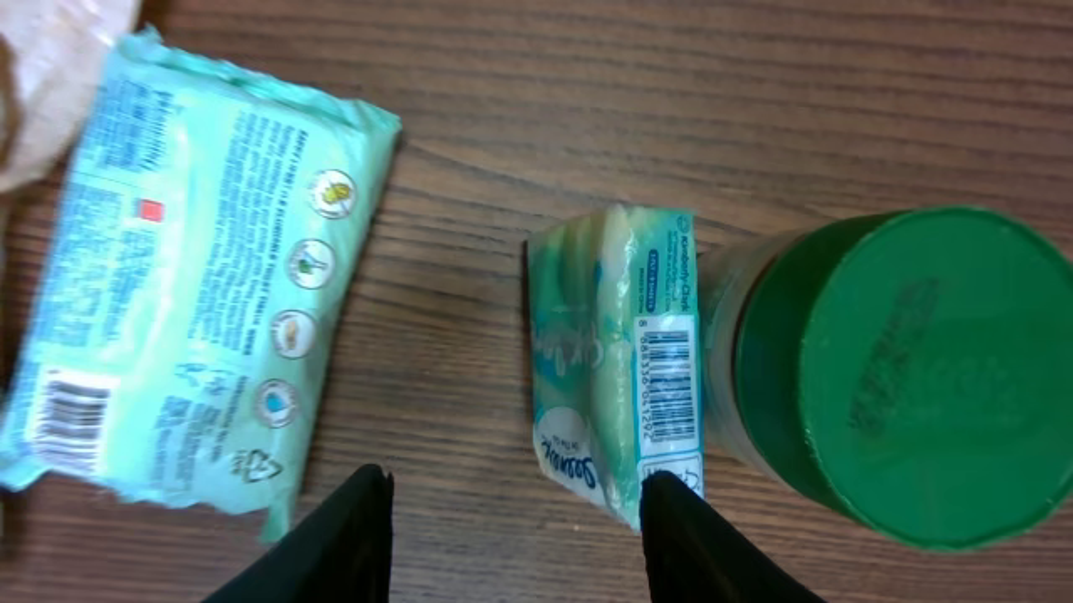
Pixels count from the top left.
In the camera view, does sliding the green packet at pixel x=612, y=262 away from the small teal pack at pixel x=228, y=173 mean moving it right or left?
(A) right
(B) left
(A) right
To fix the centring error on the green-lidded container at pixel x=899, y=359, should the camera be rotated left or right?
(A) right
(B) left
(A) right
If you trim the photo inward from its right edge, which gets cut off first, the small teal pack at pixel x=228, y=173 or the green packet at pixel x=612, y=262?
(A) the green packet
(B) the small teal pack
(A) the green packet
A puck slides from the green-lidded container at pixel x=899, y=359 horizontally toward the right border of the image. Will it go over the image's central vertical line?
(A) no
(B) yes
(A) no
